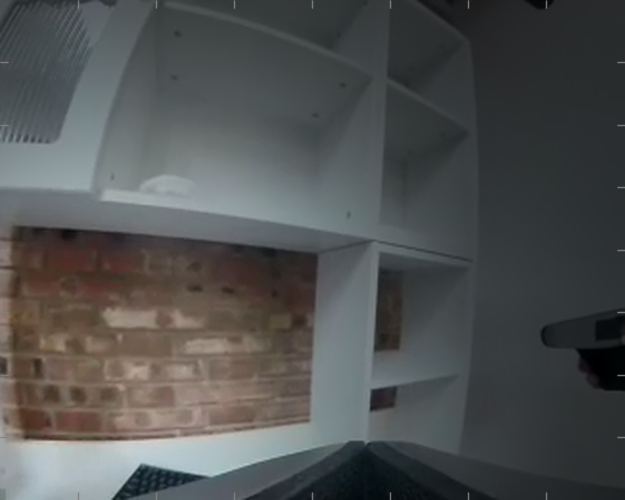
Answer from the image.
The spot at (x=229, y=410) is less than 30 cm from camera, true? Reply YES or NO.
NO

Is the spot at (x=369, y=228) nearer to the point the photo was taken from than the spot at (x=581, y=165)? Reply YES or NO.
YES

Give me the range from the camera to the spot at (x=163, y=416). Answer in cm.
58.7 cm

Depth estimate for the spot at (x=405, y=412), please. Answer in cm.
70.7 cm

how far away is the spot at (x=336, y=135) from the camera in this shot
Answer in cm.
64.8 cm

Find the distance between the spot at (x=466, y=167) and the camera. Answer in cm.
65.2 cm

